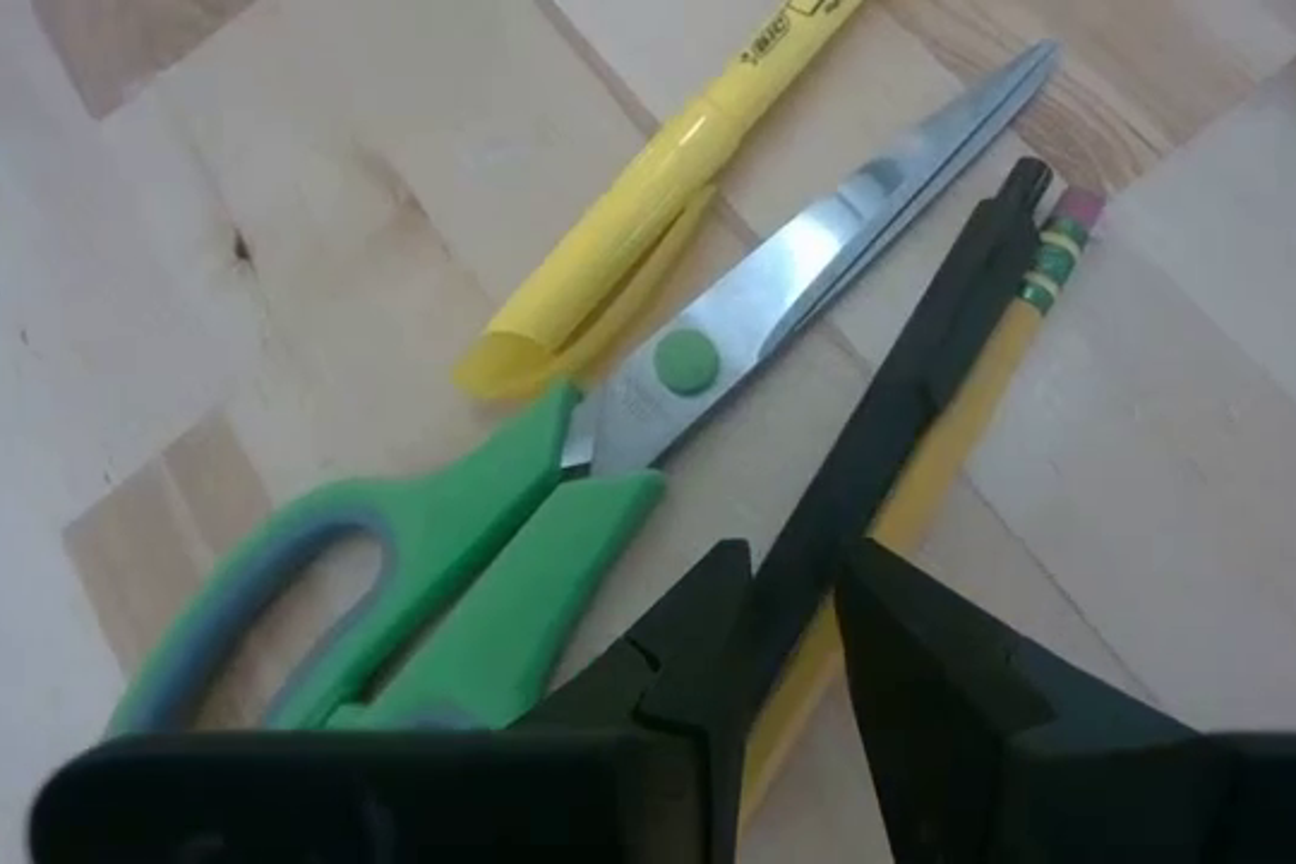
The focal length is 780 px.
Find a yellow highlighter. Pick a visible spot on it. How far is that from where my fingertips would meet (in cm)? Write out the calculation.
Where the fingertips would meet: pixel (799, 571), depth ≈ 10.9 cm
Yellow highlighter: pixel (591, 286), depth ≈ 12.7 cm
Ahead = object depth - fingertip depth = 12.7 - 10.9 = 1.8 cm
Right of the fingertips ≈ -3.2 cm
Down from the fingertips ≈ -4.3 cm
Straight-line distance = √(ahead² + right² + down²) = √(1.8² + (-3.2)² + (-4.3)²) = 5.7 cm
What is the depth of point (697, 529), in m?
0.124
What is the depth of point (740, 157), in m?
0.137
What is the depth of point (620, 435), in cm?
12.5
